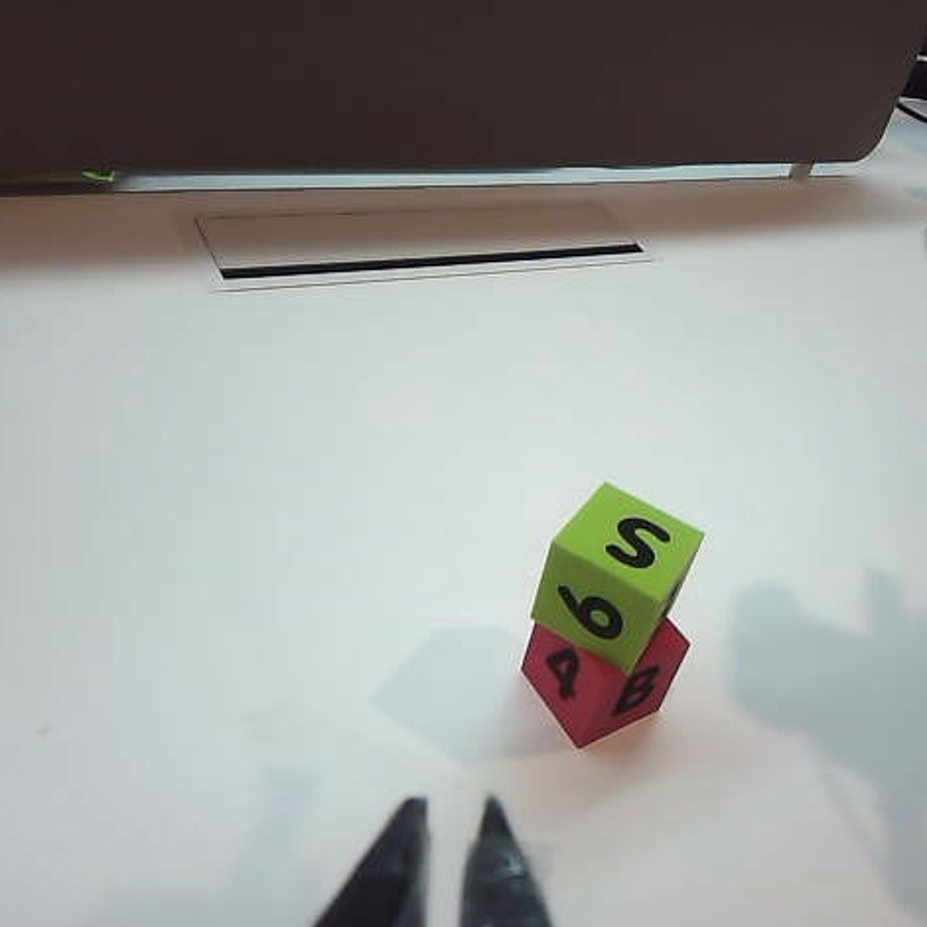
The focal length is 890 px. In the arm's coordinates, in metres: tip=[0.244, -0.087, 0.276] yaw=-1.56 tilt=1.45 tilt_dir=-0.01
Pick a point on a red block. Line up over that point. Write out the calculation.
Red block: at (592, 699)
Spot straight below the gripper: below the image
Error right in the image ≈ 0.063 m
Error up in the image ≈ 0.203 m
Image right, in the arm's axes = (cos(yaw), sin(yaw)) = (cos(-1.56), sin(-1.56)) = (0.011, -1.000)
Image up, in the arm's axes = (-sin(yaw), cos(yaw)) = (1.000, 0.011)
Move = error right × image right + error up × image up = 0.063 × (0.011, -1.000) + 0.203 × (1.000, 0.011) = (0.204, -0.061) m
New position = tip + move = (0.244, -0.087) + (0.204, -0.061) = (0.448, -0.148) m
Length of the move = √(0.204² + (-0.061)²) = 0.213 m
Lined up already (within 0.02 m)? 0.213 ≥ 0.02, so no
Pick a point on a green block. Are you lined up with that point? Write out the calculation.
Green block: at (618, 563)
Spot straight below the gripper: below the image
Error right in the image ≈ 0.061 m
Error up in the image ≈ 0.217 m
Image right, in the arm's axes = (cos(yaw), sin(yaw)) = (cos(-1.56), sin(-1.56)) = (0.011, -1.000)
Image up, in the arm's axes = (-sin(yaw), cos(yaw)) = (1.000, 0.011)
Move = error right × image right + error up × image up = 0.061 × (0.011, -1.000) + 0.217 × (1.000, 0.011) = (0.218, -0.059) m
New position = tip + move = (0.244, -0.087) + (0.218, -0.059) = (0.462, -0.146) m
Length of the move = √(0.218² + (-0.059)²) = 0.226 m
Lined up (within 0.02 m)? 0.226 ≥ 0.02, so no
